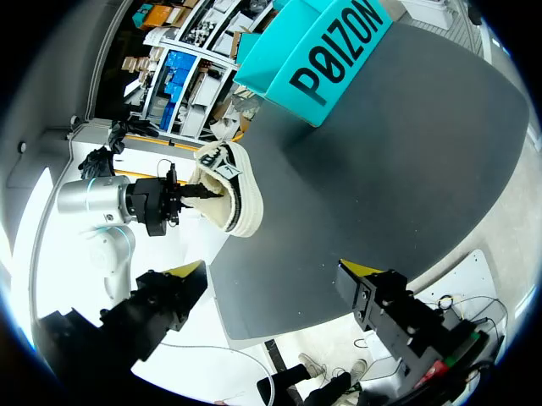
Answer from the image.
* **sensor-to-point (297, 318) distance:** 34.4 cm
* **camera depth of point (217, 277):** 71.5 cm
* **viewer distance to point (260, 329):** 44.4 cm
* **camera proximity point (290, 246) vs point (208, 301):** point (290, 246)
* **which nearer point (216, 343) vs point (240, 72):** point (240, 72)
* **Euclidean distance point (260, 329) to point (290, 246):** 30.6 cm
